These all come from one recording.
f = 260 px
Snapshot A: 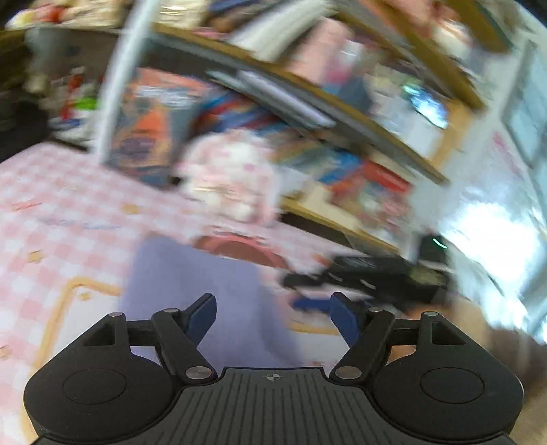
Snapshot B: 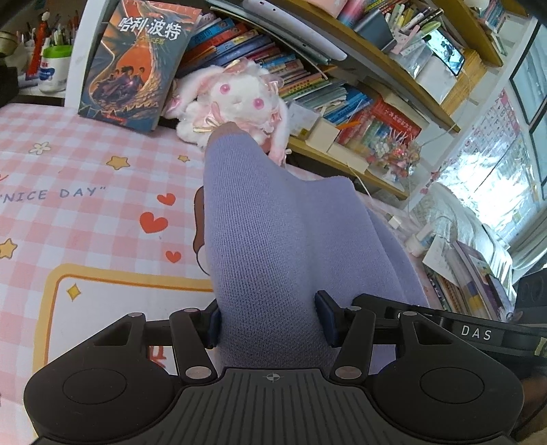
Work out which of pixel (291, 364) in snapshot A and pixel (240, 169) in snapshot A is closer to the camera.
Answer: pixel (291, 364) in snapshot A
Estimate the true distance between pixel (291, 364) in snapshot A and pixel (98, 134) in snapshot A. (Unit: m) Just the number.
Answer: 0.582
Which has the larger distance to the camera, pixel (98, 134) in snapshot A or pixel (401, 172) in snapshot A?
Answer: pixel (401, 172) in snapshot A
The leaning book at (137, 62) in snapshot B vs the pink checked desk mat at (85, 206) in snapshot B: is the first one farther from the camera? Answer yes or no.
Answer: Yes.
